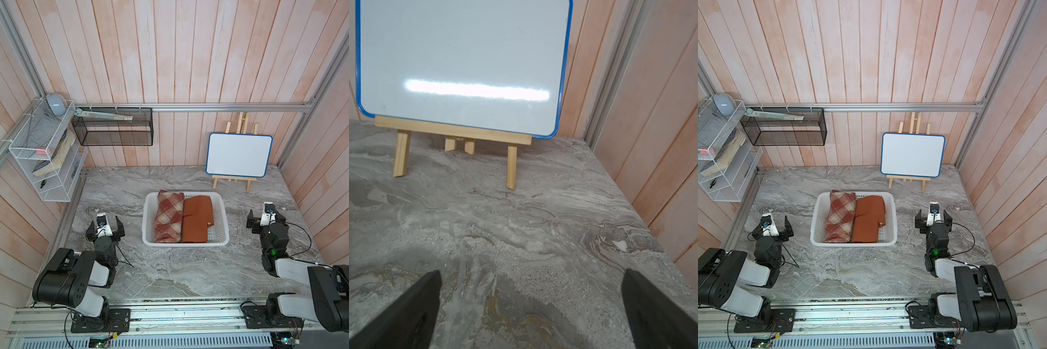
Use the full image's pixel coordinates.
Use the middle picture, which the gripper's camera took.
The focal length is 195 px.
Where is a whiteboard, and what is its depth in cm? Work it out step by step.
Location: (462, 54)
Opposite edges: (356, 94), (561, 94)
Size in the image = 561 − 356 = 205 px
Real size ≈ 29.4 cm
Depth = focal length × real size / size in the image = 195 × 29.4 / 205 = 28.0 cm
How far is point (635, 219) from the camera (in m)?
0.336
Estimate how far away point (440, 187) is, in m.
0.316
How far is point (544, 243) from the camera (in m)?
0.269
